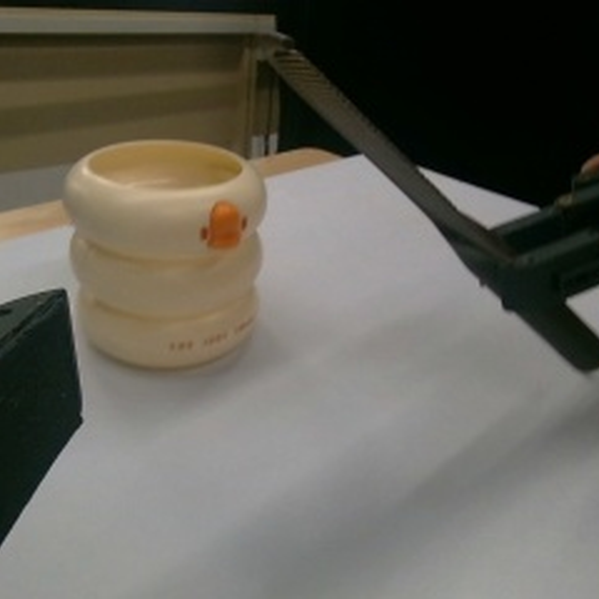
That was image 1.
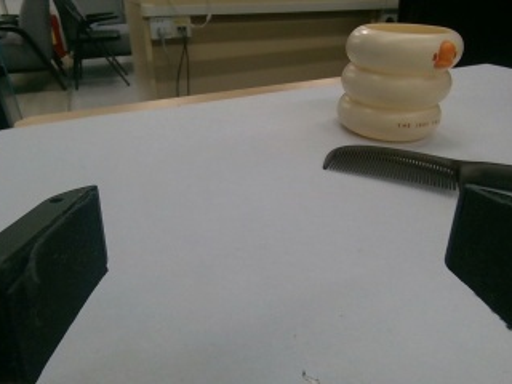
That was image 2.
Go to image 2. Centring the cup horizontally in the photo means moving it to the left.
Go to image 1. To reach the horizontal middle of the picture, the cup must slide right.
